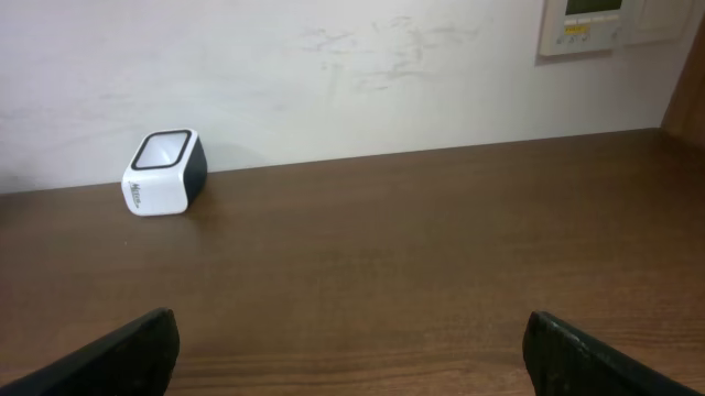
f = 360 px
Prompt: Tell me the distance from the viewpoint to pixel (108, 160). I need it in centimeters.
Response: Along the camera's viewing axis, pixel (108, 160) is 62.3 cm out.

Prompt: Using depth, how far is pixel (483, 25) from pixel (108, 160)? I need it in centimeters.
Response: The distance separating pixel (483, 25) and pixel (108, 160) is roughly 66.2 cm.

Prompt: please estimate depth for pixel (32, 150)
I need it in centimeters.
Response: As far as I can tell, pixel (32, 150) is 60.8 cm from the camera.

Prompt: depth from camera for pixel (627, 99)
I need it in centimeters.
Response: From the lens, pixel (627, 99) is about 60.8 cm away.

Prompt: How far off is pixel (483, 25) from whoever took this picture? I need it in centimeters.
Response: In camera coordinates, pixel (483, 25) has a depth of 54.0 cm.

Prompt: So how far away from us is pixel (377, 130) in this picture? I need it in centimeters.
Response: The range from the camera to pixel (377, 130) is 61.6 cm.

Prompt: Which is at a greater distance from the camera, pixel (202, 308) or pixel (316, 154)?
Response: Of pixel (202, 308) and pixel (316, 154), the one with the larger depth is pixel (316, 154).

